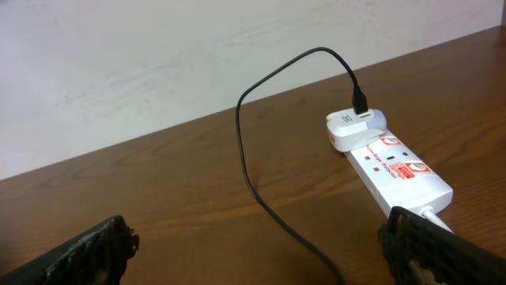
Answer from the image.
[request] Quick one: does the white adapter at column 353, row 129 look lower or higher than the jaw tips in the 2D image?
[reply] Higher.
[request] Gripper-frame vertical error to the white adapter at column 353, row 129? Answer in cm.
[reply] Down 4.7 centimeters.
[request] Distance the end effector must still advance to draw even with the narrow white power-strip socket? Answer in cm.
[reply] 14.6 centimeters.
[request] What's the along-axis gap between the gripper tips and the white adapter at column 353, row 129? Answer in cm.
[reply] 22.4 centimeters.
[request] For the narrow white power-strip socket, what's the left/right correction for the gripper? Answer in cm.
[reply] Right 15.6 centimeters.
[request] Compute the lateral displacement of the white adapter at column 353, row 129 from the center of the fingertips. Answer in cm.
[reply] Right 12.6 centimeters.
